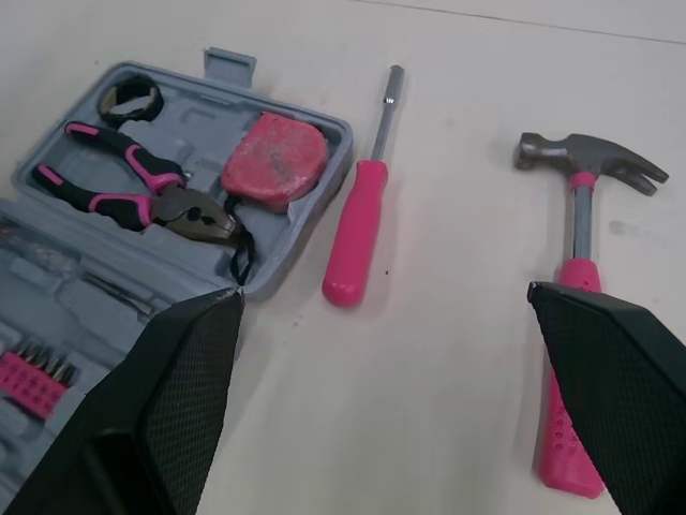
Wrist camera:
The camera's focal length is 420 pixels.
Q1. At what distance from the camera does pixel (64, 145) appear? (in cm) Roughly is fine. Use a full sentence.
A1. The camera sees pixel (64, 145) at a depth of 28 cm.

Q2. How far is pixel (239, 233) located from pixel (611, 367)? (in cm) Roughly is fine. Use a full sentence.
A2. The Euclidean distance from pixel (239, 233) to pixel (611, 367) measures 20 cm.

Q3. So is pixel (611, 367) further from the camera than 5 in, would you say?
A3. no

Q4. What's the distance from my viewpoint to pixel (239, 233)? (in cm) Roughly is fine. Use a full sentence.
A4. The depth of pixel (239, 233) is 24 cm.

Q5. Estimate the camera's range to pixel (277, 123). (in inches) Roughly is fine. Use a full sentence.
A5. The distance between the lens and pixel (277, 123) is 10 in.

